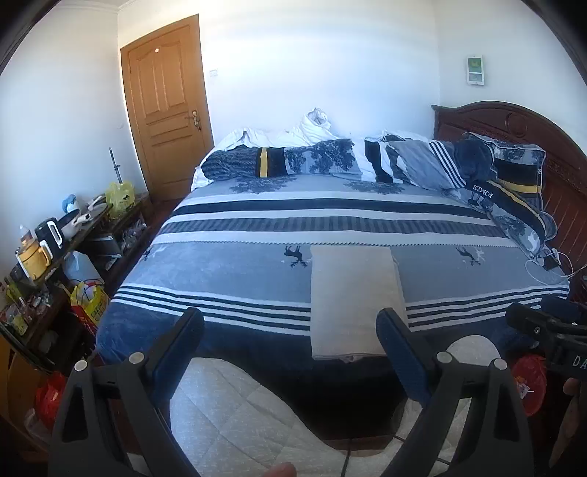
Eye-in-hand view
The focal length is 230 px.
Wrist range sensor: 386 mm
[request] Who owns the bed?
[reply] I can't tell from the photo who owns the bed.
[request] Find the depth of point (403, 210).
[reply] Point (403, 210) is at a depth of 34.3 inches.
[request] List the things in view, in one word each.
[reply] Bed, bedspread, door, headboard, shelf, wall, gripper
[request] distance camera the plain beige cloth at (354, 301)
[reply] From where the picture was taken, the plain beige cloth at (354, 301) is about 19.3 inches away.
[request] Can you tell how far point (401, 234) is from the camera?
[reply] Looking through the camera, point (401, 234) is about 28.9 inches away.
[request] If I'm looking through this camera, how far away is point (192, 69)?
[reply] In camera coordinates, point (192, 69) has a depth of 61.7 inches.
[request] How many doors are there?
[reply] There is one door.
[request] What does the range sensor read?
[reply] 386 mm
